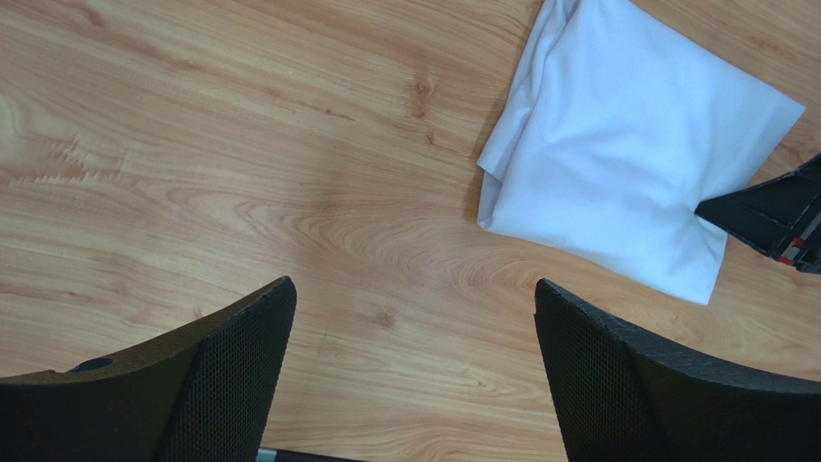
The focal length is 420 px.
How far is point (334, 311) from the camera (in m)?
0.310
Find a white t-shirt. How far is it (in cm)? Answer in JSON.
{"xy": [617, 145], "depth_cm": 31.4}
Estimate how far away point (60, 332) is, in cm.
26.8
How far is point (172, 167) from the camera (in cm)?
27.2
